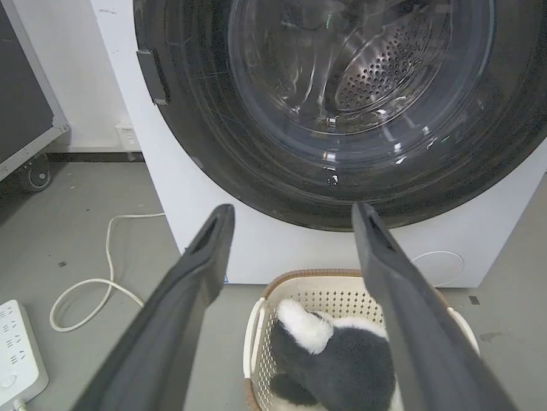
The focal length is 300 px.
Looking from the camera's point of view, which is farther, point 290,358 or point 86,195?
point 86,195

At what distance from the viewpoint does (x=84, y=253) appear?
799 mm

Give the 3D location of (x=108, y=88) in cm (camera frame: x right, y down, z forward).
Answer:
(-52.3, -37.2, 97.0)

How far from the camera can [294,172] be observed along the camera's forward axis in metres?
0.425

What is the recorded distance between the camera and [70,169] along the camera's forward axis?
3.749 feet

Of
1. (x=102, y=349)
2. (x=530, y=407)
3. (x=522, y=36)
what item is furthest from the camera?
(x=102, y=349)

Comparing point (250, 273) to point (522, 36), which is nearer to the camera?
point (522, 36)

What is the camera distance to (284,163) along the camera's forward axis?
0.424 meters

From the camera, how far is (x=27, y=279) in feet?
2.466

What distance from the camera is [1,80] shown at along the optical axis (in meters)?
0.836

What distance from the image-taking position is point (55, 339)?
619 millimetres

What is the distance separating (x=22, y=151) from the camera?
91.9cm

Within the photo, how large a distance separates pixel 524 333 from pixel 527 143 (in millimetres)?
421

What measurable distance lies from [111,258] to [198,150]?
52.4 centimetres

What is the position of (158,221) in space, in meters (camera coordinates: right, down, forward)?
(-0.322, 0.046, 0.865)

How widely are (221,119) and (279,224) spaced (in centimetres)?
20.5

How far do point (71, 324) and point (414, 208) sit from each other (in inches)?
27.52

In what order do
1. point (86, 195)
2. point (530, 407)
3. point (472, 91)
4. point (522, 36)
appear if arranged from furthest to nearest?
point (86, 195) > point (530, 407) > point (472, 91) > point (522, 36)

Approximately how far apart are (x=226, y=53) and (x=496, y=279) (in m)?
0.706

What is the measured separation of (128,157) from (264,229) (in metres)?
0.830

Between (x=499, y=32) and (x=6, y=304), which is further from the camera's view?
(x=6, y=304)

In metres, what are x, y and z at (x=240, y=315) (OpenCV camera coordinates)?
(-0.067, 0.222, 0.613)

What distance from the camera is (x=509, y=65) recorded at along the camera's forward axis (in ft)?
0.980
